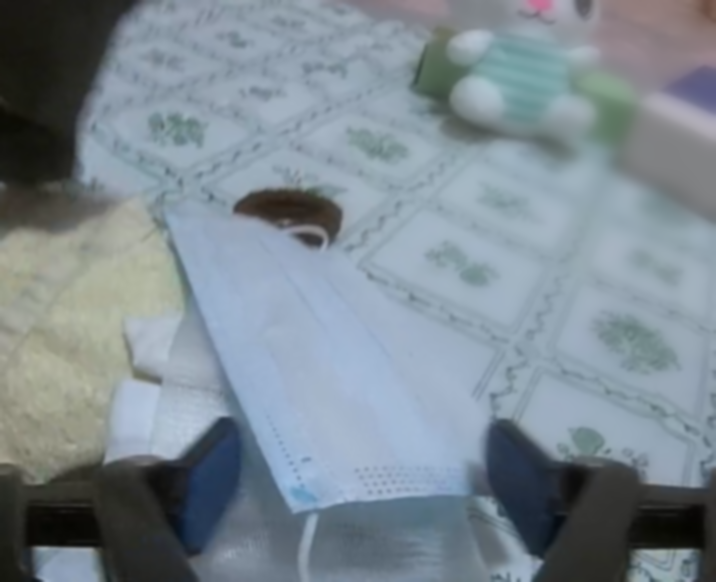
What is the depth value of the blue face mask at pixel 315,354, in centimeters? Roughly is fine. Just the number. 18
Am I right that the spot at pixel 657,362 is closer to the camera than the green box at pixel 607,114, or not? yes
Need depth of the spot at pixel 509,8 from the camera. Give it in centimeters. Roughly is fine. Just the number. 43
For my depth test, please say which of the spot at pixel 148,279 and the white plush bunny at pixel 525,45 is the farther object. white plush bunny at pixel 525,45
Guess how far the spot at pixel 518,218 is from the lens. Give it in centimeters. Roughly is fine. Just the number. 38
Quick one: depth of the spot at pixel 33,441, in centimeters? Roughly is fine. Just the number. 18
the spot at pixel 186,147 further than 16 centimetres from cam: yes
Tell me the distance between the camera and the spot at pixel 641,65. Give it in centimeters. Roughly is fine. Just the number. 75
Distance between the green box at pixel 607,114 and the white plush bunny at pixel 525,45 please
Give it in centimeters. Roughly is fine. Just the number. 10
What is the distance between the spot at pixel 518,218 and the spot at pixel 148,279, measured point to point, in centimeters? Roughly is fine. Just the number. 24
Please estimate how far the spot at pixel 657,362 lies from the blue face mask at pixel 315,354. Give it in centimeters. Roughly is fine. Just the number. 20
